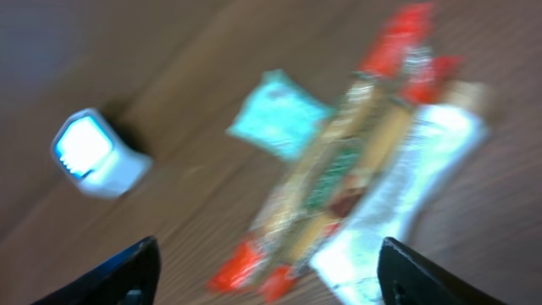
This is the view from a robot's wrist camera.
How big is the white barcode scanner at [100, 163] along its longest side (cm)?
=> 14.4 cm
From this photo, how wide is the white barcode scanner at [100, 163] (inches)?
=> 4.0 in
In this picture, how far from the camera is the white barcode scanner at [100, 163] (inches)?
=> 16.6 in
